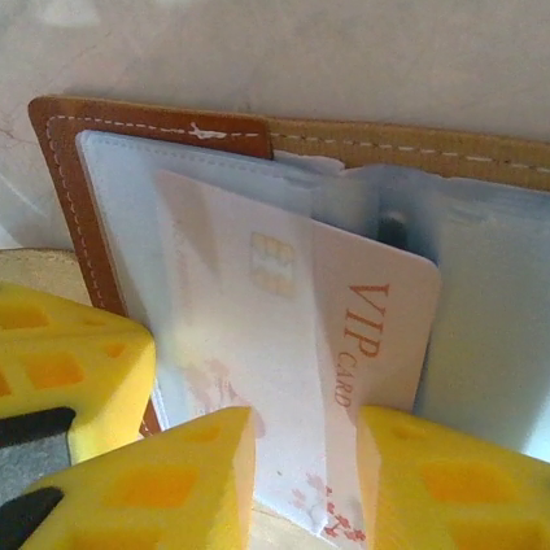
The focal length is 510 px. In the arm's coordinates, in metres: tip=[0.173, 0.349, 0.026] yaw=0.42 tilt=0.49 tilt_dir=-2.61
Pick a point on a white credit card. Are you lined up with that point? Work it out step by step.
White credit card: pixel (375, 304)
Where the gripper would land: (322, 406)
Gap right in the image ≈ 0.009 m
Gap up in the image ≈ 0.027 m
Image right, in the arm's axes = (cos(yaw), sin(yaw)) = (cos(0.42), sin(0.42)) = (0.913, 0.408)
Image up, in the arm's axes = (-sin(yaw), cos(yaw)) = (-0.408, 0.913)
Move = gap right × image right + gap up × image up = 0.009 × (0.913, 0.408) + 0.027 × (-0.408, 0.913) = (-0.003, 0.028) m
Goal = tip + move = (0.173, 0.349) + (-0.003, 0.028) = (0.170, 0.377) m
Length of the move = √((-0.003)² + 0.028²) = 0.028 m
Lined up (within 0.02 m)? 0.028 ≥ 0.02, so no
